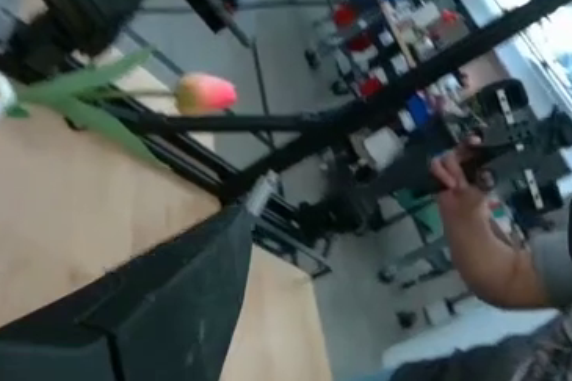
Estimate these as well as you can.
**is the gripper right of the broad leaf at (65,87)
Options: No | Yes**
Yes

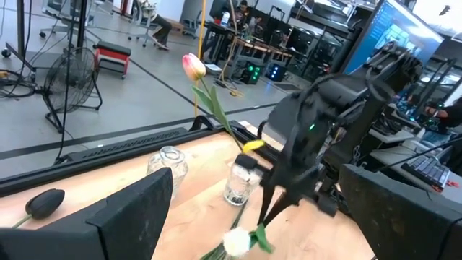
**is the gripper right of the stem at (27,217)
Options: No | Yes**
Yes

